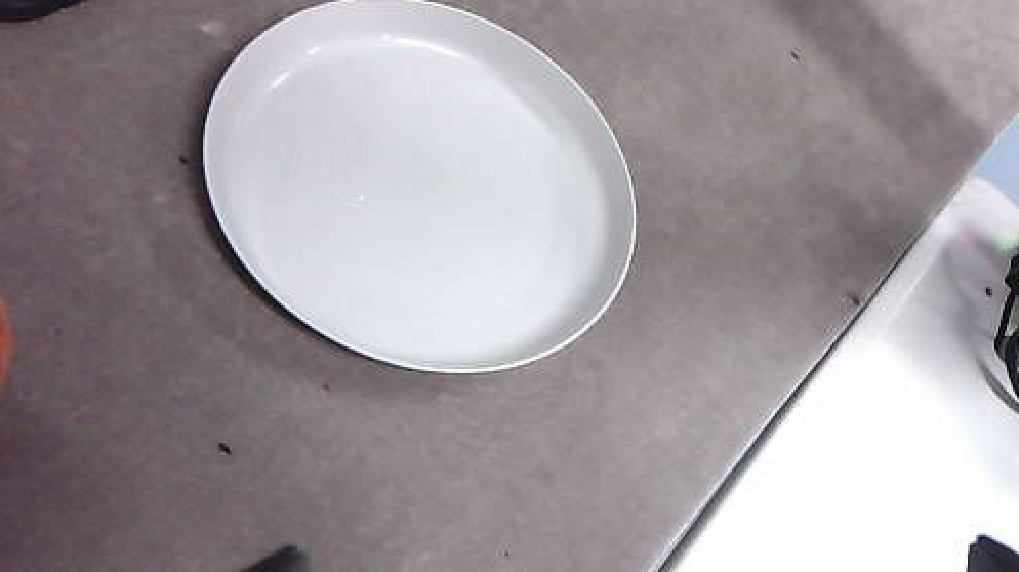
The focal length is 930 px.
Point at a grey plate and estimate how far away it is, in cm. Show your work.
Pixel: (417, 181)
Edges: (217, 84), (620, 286)
Size in the image = sqrt((620 - 217)**2 + (286 - 84)**2) = 451 px
Physical size ~ 18.7 cm
Depth = focal length * physical size / size in the image = 930 * 18.7 / 451 = 38.6 cm
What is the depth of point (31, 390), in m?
0.324
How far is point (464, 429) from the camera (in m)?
0.385
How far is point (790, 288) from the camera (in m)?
0.491
